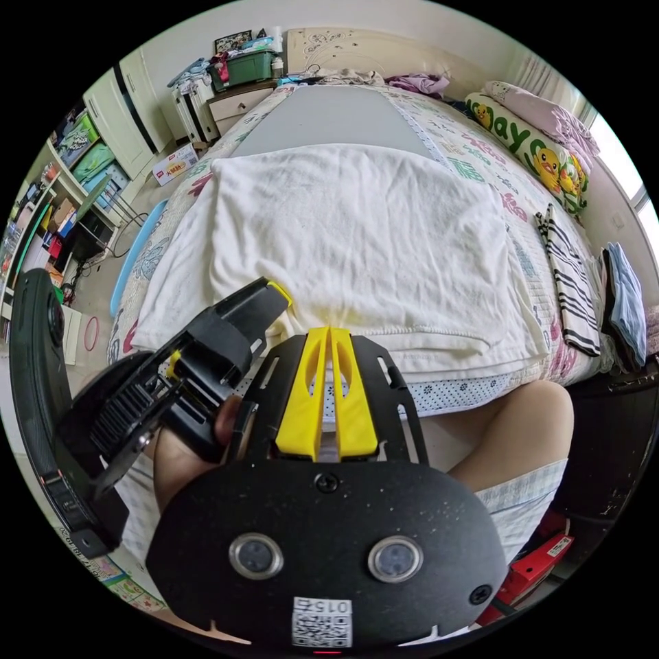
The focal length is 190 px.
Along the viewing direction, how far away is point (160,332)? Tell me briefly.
Maybe 19.5 cm.
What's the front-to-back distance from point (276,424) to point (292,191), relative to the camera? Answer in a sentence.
Point (292,191) sits 15.7 cm further back.
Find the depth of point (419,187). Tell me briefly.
Estimated at 23.3 cm.
